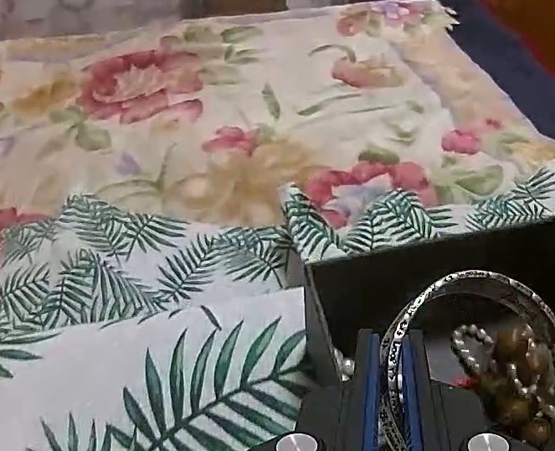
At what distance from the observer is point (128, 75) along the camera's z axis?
3.344ft

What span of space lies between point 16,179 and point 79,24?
1236 millimetres

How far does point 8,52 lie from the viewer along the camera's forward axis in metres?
1.078

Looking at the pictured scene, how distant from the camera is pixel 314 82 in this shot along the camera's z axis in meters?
0.980

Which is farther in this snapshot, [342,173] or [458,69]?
[458,69]

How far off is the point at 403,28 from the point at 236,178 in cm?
67.7

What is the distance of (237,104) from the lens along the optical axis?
92.7 centimetres

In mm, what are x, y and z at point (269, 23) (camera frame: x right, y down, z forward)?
(-34, -475, 1165)

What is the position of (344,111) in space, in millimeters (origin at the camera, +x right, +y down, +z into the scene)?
(116, -203, 896)

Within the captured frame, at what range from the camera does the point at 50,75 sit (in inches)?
40.34

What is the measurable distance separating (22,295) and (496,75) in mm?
972

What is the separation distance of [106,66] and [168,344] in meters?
0.966

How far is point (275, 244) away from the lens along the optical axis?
0.642 m

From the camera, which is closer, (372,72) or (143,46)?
(372,72)

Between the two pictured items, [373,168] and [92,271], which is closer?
[92,271]

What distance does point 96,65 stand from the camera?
1053 millimetres

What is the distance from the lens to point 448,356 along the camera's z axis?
0.222 metres

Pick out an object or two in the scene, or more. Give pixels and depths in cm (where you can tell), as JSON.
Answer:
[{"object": "floral bedspread", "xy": [225, 100], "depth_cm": 93.7}, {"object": "silver bangle", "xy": [474, 285]}, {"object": "palm-leaf cloth", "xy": [158, 384], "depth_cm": 22.0}, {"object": "brown bead bracelet", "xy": [526, 377]}]
